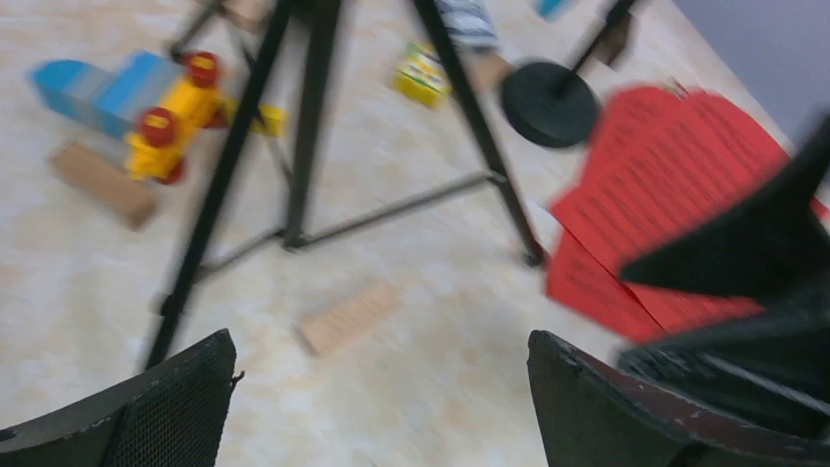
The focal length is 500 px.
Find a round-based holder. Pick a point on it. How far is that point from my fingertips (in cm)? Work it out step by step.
Where the fingertips would meet: pixel (381, 344), depth ≈ 14.9 cm
Round-based holder: pixel (552, 119), depth ≈ 49.6 cm
Ahead = object depth - fingertip depth = 49.6 - 14.9 = 34.7 cm
Right of the fingertips ≈ 17.0 cm
Down from the fingertips ≈ -17.8 cm
Total distance = sqrt(ahead^2 + right^2 + down^2) = sqrt(34.7^2 + 17.0^2 + (-17.8)^2) = 42.5 cm
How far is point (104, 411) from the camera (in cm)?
8.6
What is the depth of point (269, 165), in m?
0.421
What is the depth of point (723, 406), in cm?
20.9
